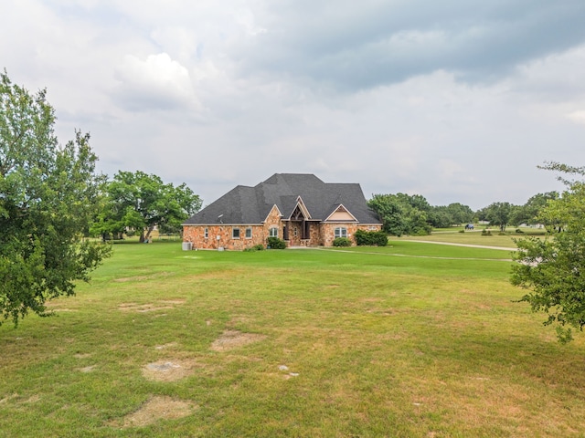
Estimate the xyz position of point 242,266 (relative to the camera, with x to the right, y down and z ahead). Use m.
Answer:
(-3.46, 3.33, 25.16)

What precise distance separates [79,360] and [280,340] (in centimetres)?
448

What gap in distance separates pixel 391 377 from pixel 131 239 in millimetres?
79793

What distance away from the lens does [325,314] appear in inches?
467

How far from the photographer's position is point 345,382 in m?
6.75

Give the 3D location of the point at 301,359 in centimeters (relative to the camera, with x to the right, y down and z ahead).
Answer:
(19, 306, 784)

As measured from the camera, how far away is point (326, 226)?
48.5 m

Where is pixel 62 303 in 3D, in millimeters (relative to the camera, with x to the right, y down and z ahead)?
(-8713, 3205, 13742)

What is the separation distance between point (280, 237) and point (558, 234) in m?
39.4

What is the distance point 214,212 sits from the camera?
44.4 meters

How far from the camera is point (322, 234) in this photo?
161ft

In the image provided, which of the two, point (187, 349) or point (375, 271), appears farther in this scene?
point (375, 271)

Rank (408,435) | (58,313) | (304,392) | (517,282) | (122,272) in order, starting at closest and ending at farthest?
1. (408,435)
2. (304,392)
3. (517,282)
4. (58,313)
5. (122,272)

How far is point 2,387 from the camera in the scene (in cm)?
660

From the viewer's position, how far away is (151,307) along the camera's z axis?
1295cm

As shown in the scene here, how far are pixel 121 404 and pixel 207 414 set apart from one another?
1510 mm

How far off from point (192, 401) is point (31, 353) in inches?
196

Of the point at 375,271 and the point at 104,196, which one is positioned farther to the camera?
the point at 375,271

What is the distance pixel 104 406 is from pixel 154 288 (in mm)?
11195

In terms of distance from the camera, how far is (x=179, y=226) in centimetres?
6538

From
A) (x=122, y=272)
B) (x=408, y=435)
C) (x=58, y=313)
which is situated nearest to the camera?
(x=408, y=435)

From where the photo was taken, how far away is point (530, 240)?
7.75 m

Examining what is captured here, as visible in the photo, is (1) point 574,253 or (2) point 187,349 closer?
(1) point 574,253
